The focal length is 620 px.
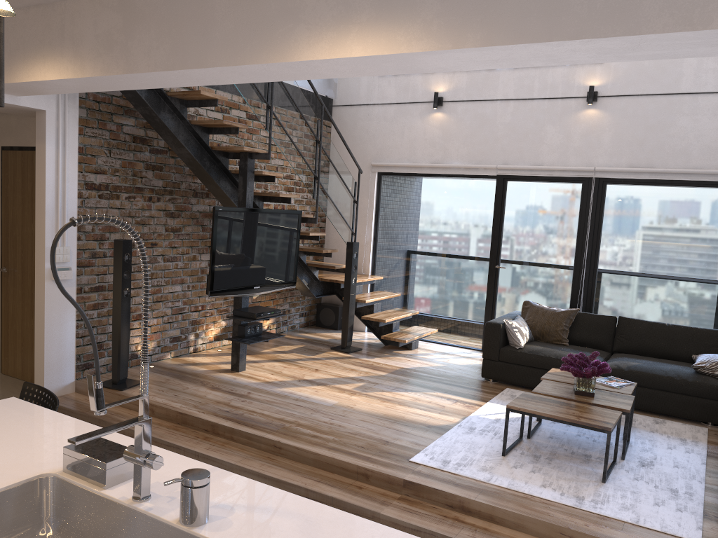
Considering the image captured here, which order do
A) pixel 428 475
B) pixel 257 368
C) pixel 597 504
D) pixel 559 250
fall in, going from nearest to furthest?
1. pixel 597 504
2. pixel 428 475
3. pixel 257 368
4. pixel 559 250

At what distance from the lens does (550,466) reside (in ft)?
13.1

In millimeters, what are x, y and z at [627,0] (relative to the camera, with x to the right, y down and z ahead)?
(925, -958, 2139)

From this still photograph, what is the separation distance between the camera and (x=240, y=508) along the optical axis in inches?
69.4

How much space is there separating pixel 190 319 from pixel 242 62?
3732mm

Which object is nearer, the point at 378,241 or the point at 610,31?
the point at 610,31

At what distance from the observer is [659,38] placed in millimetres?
2154

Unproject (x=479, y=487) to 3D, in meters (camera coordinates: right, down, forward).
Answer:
(0.71, 1.22, 3.63)

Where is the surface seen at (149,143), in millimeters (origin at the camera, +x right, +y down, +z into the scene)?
(-1873, -1205, 5563)

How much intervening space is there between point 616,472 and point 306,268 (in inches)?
159

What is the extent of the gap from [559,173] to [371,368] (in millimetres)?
2885

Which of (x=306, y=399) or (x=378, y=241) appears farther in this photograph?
(x=378, y=241)

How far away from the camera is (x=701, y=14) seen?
2033 mm

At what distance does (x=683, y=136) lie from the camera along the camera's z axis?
6053 mm

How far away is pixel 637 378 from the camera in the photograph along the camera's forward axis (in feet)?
17.3

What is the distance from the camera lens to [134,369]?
5.61m

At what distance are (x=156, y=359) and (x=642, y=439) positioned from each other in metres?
4.26

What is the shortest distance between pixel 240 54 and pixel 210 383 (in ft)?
10.3

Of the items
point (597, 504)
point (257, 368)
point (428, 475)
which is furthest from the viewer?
point (257, 368)

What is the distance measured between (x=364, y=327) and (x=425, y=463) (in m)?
4.14

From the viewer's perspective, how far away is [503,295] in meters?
7.14

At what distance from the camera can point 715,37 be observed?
210 cm

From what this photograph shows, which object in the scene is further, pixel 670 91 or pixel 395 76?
pixel 395 76
